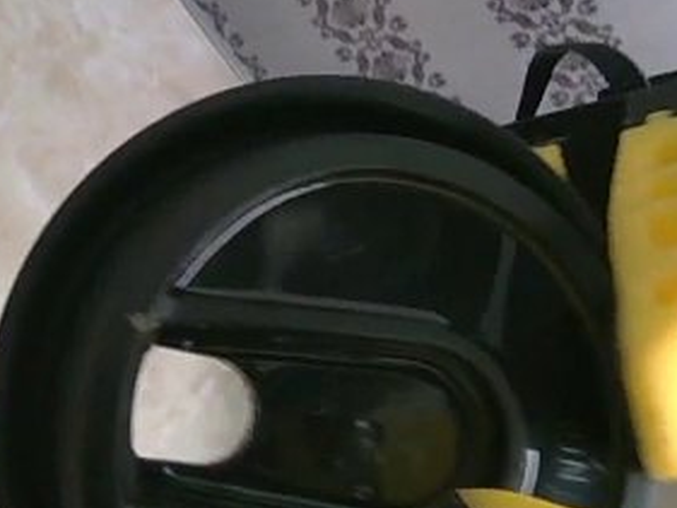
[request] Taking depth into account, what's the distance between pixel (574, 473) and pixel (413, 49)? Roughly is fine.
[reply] 28 inches or so.
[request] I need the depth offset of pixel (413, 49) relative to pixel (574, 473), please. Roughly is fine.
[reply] Close to 27 inches.
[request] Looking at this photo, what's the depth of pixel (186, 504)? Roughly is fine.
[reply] Its depth is about 4 inches.
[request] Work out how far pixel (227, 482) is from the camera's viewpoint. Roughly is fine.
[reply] Around 4 inches.
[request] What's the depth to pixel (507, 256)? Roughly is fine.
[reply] 5 inches from the camera.
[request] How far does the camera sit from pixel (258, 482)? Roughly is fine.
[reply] The camera is 4 inches from pixel (258, 482).
